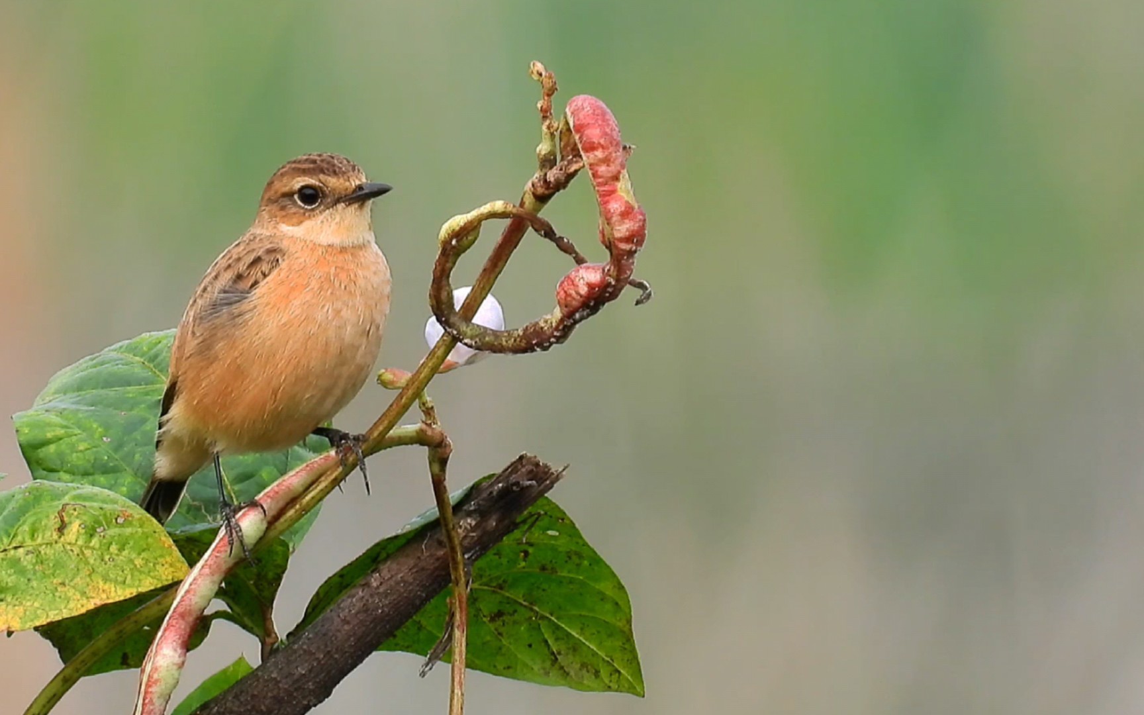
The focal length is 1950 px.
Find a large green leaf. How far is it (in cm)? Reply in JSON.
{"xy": [525, 608], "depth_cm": 48.0}
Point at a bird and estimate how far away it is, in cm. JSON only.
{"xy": [277, 332], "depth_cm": 58.4}
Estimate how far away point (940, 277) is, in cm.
78.4
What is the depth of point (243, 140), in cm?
81.2
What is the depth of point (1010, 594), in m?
0.790
